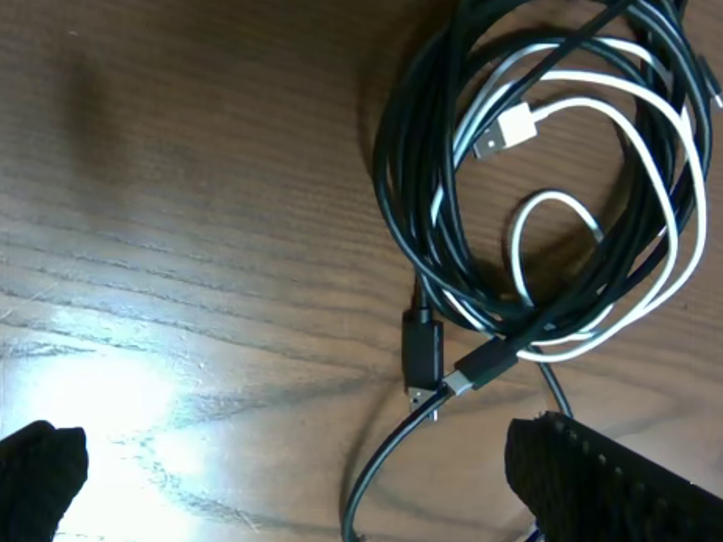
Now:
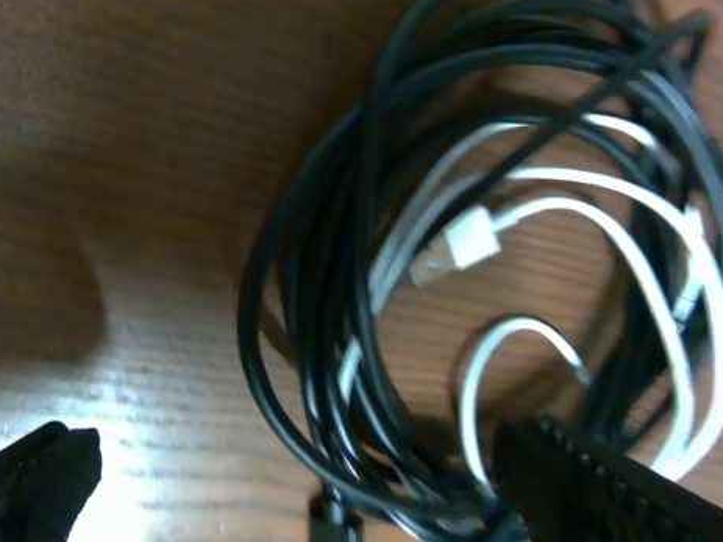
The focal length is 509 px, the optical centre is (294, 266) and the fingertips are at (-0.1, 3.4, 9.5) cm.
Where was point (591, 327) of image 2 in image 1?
[605, 202]
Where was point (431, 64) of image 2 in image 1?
out of view
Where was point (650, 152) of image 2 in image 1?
[652, 67]
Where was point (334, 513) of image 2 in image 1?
[422, 316]
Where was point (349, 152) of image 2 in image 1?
[439, 56]
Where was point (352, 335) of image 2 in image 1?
[439, 183]
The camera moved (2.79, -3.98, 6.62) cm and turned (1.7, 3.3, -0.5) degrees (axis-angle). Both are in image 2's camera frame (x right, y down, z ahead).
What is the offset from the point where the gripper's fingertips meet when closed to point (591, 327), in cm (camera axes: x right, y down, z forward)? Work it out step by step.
Same point in image 1: (605, 202)
Lens distortion: small
With the camera's turn undone = (605, 202) rotated by (-1.7, -3.3, 0.5) degrees = (566, 222)
Disparity in y = 222 - 327 = -105 px
Pixels from centre = 222 - 266 = -44 px
Depth = (focal length * move down - pixels from centre * move ahead) / disparity = (509 * (-3.98) - (-44) * 6.62) / (-105) = (-2025.82 - (-291.28)) / (-105) = -1734.54 / (-105) = 16.5 cm
Right of the camera = (x - centre x) * depth / focal length = (591 - 294) * 16.5 / 509 = 9.6 cm
Down from the camera = (y - centre y) * depth / focal length = (327 - 266) * 16.5 / 509 = 2.0 cm
Offset = (right, down, depth) - fingertips = (9.6, 2.0, 16.5) - (-0.1, 3.4, 9.5) = (9.7, -1.4, 7.0) cm
Between the fingers? no
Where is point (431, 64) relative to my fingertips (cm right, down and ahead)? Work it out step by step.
Same point in image 1: out of view, so can't triangulate
Estimated depth ≈ 11.9 cm
Right of the camera = (x - centre x) * depth / focal length = (431 - 294) * 11.9 / 509 = 3.2 cm
Down from the camera = (y - centre y) * depth / focal length = (64 - 266) * 11.9 / 509 = -4.7 cm
Offset = (right, down, depth) - fingertips = (3.2, -4.7, 11.9) - (-0.1, 3.4, 9.5) = (3.3, -8.1, 2.4) cm
Between the fingers? no
